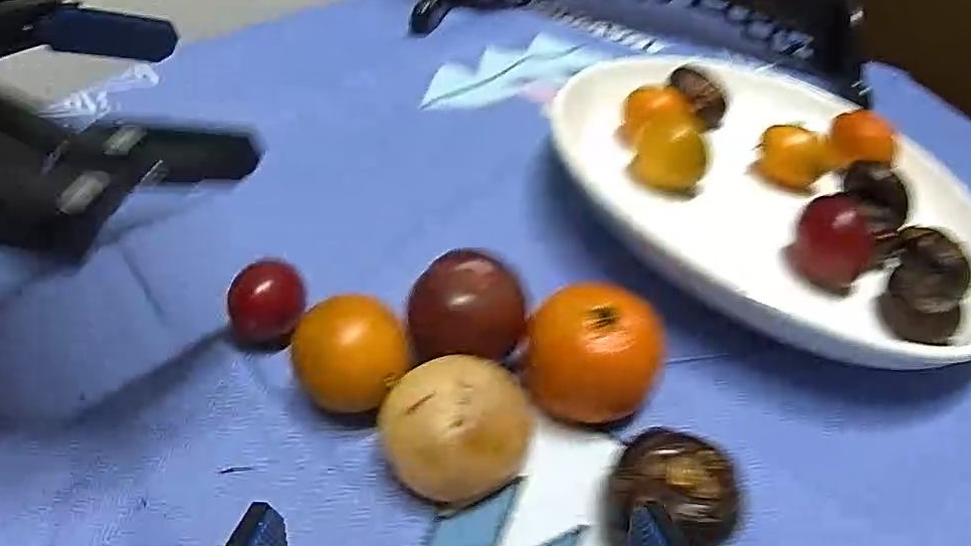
Operator: Should I tell a person facing the camera to turn to their right from the red cherry tomato located at 268,292 to find the tan round fruit located at 458,423?
Robot: No
Operator: In a coordinate system for this image where y increases upward, would the red cherry tomato located at 268,292 get a lower y value than the tan round fruit located at 458,423?
Robot: No
Operator: To set a block down between the red cherry tomato located at 268,292 and the tan round fruit located at 458,423 in the image, which side of the tan round fruit located at 458,423 should it go on, right or left?
Robot: Left
Operator: Sorting detections by x descending, would the white plate located at 721,242 come before or after an object sitting exactly at the image centre?
Robot: Before
